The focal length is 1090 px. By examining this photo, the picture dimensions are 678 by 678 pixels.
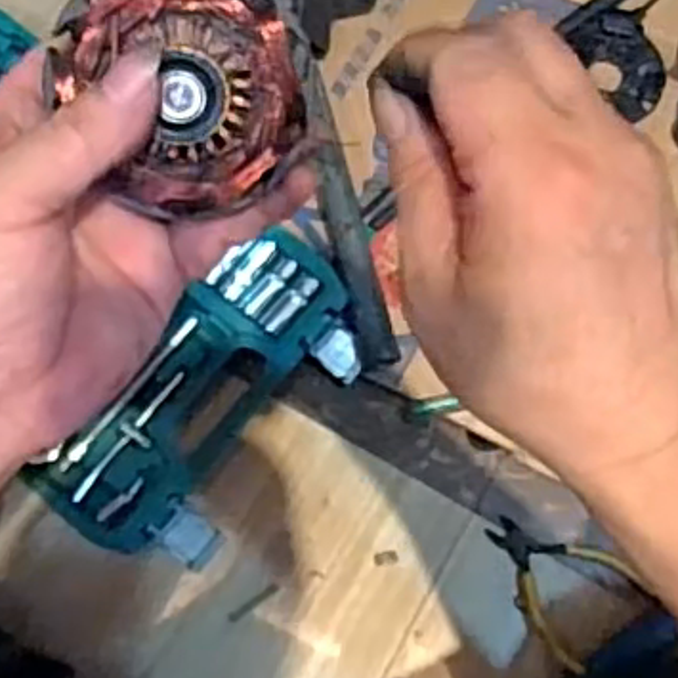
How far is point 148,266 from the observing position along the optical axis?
34.8 centimetres

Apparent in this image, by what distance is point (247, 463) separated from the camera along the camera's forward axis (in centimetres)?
79.8

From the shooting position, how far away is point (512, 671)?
2.498 ft

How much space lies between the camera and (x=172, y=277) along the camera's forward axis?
0.353 metres

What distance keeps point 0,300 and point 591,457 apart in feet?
0.519

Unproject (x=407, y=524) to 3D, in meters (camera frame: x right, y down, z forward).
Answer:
(0.051, 0.132, 0.794)

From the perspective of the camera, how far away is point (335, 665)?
2.524 ft

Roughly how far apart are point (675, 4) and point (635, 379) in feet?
2.346

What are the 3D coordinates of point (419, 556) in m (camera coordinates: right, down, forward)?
(0.059, 0.155, 0.788)

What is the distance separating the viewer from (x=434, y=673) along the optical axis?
0.767m

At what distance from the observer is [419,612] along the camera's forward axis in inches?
30.68

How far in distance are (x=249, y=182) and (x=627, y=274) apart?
126 mm

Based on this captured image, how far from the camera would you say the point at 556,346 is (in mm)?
265

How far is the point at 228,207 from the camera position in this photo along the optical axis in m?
0.343

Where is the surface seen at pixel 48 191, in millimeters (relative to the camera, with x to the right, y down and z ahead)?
(-76, -39, 293)
